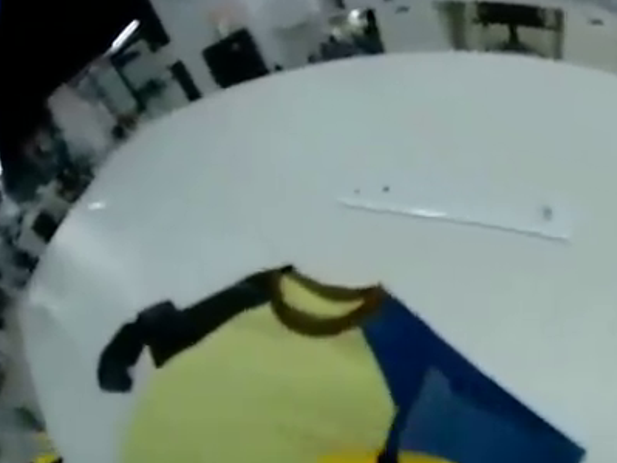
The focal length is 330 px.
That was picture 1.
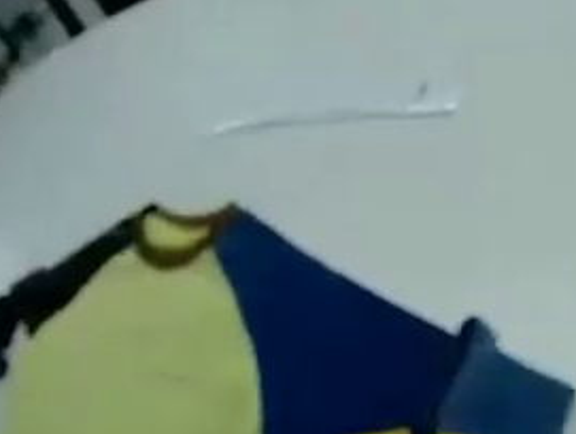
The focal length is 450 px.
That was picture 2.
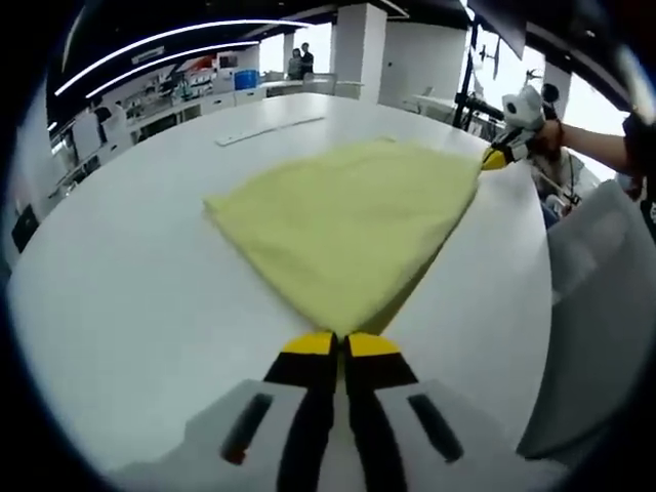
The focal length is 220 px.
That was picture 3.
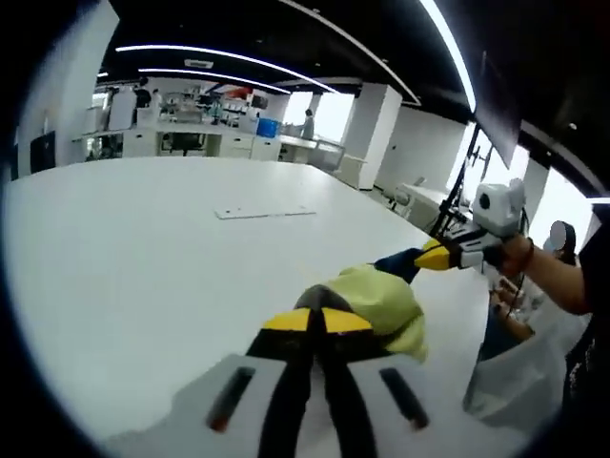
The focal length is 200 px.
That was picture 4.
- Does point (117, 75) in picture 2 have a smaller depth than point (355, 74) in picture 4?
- yes
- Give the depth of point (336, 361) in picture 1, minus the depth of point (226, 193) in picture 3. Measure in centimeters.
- 4cm
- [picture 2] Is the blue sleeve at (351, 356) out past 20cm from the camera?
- yes
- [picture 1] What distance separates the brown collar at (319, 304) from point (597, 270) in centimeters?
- about 29cm
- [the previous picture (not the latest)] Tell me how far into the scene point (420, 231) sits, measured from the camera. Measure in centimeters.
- about 20cm
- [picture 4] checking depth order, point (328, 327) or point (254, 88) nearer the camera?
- point (328, 327)
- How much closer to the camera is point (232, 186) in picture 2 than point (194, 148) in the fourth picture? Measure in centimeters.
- 217cm
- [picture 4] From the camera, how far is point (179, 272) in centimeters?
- about 26cm
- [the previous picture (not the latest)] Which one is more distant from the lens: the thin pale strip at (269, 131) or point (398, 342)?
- the thin pale strip at (269, 131)
